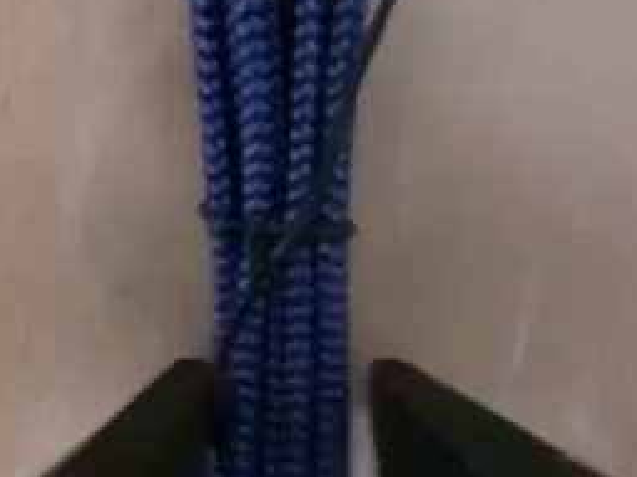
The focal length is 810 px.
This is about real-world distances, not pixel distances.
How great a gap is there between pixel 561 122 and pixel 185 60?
0.053m

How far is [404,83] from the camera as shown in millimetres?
110

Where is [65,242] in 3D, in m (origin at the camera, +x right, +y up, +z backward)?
(-0.035, -0.001, -0.108)

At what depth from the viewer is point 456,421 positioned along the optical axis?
87 millimetres

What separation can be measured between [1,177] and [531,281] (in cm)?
7.7

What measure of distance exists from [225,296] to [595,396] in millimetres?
62

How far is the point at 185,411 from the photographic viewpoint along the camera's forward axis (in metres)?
0.086

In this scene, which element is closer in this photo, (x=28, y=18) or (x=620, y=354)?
(x=28, y=18)

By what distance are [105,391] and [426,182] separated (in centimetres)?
5.4

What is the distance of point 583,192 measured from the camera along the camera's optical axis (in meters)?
0.119

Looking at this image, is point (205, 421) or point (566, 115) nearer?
point (205, 421)

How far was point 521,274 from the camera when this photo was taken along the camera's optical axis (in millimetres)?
121

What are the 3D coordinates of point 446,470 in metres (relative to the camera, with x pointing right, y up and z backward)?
(0.012, -0.023, -0.081)

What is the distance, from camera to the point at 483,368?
0.122 metres

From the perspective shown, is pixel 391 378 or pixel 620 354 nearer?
pixel 391 378

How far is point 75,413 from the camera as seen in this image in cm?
11.1

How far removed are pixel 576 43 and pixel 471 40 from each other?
0.047 feet

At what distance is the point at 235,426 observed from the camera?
10.2 centimetres

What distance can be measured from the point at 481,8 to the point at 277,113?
0.034 m

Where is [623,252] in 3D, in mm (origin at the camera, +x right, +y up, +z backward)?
(44, -2, -122)

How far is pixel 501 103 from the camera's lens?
0.114 m
